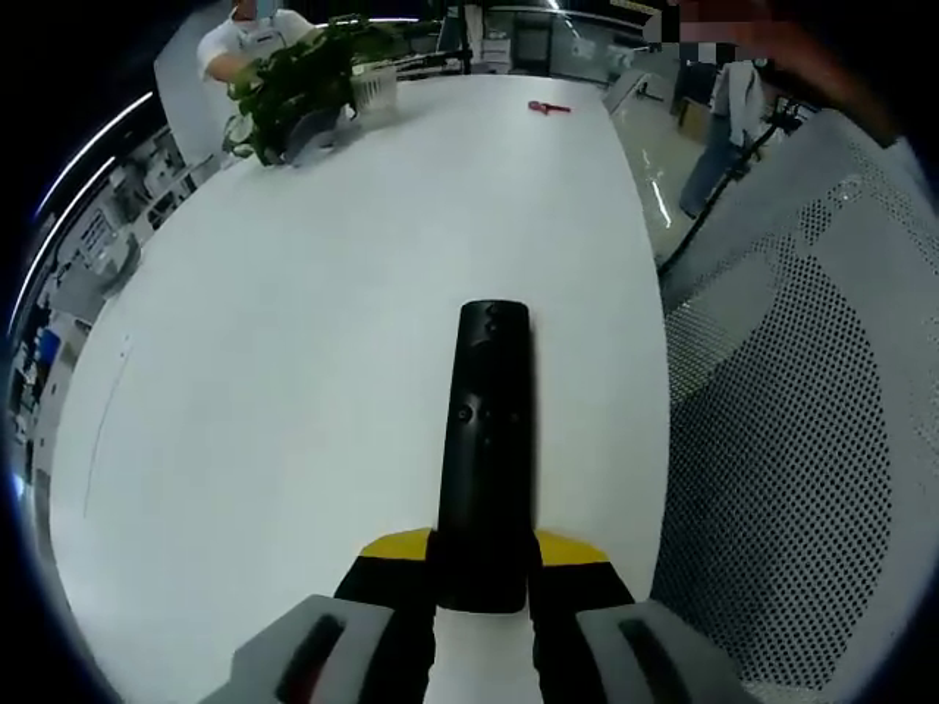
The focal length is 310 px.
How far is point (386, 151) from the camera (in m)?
0.319
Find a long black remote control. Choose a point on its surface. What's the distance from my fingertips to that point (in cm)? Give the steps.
Where the fingertips would meet: at (478, 497), depth ~ 12.4 cm
Long black remote control: at (480, 543), depth ~ 10.2 cm
Forward = object depth - fingertip depth = 10.2 - 12.4 = -2.2 cm
Right of the fingertips ~ 0.1 cm
Down from the fingertips ~ 1.0 cm
Total distance = sqrt(forward**2 + right**2 + down**2) = sqrt((-2.2)**2 + 0.1**2 + 1.0**2) = 2.4 cm
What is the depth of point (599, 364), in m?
0.161
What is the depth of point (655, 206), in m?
1.394
